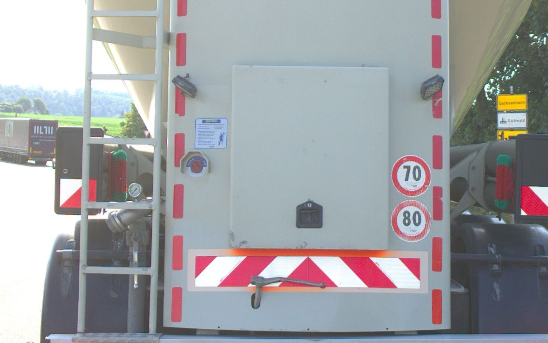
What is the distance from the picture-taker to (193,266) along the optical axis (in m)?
6.03

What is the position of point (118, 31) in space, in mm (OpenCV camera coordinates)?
(-797, -710, 6574)

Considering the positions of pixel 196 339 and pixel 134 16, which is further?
pixel 134 16

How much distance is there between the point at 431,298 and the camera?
5984 mm

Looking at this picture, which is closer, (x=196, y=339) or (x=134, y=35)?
(x=196, y=339)

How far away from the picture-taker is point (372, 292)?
587 centimetres

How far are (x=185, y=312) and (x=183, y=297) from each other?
74 millimetres

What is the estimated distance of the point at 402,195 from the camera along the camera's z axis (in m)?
6.00

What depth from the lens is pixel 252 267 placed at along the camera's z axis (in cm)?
590

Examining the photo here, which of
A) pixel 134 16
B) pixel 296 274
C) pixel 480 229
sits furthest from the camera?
pixel 480 229

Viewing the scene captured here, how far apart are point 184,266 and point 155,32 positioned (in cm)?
134

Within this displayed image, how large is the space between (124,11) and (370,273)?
1.98 meters

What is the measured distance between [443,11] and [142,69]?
182cm

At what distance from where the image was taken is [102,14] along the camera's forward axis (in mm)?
6707

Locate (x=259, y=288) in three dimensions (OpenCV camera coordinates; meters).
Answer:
(-0.07, 0.53, 5.86)

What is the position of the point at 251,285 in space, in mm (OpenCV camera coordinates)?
(-103, 523, 5897)

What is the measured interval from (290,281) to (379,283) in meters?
0.41

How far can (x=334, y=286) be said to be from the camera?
19.2 feet

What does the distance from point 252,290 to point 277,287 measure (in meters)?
0.13

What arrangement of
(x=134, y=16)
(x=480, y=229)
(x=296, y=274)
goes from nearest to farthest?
(x=296, y=274), (x=134, y=16), (x=480, y=229)

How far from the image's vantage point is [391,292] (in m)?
5.88

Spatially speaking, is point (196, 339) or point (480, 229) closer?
point (196, 339)

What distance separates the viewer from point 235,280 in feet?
19.3
